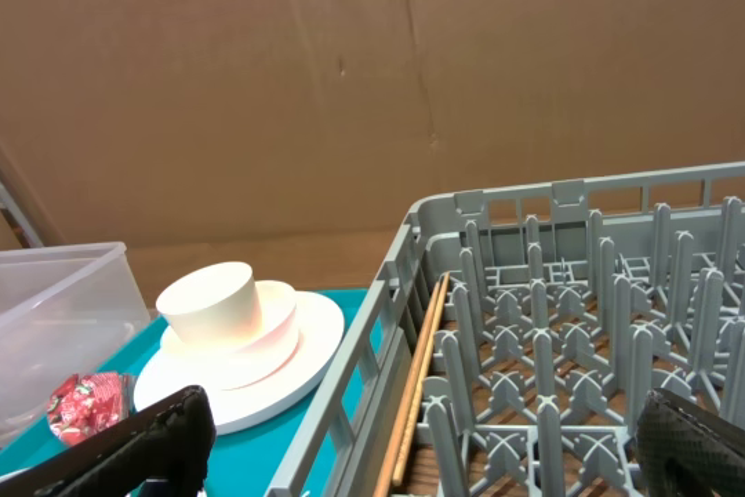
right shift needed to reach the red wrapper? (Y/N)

N.

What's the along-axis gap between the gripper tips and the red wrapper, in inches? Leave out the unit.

8.3

